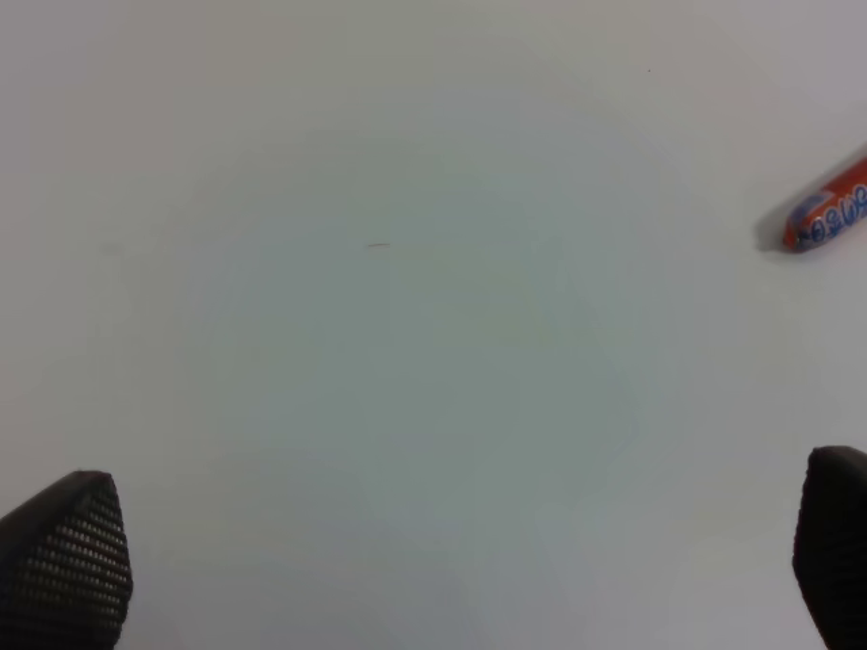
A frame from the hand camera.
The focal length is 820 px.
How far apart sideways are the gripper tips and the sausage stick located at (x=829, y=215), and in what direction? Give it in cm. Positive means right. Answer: 20.8
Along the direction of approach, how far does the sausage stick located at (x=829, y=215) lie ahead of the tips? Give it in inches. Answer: 12.9
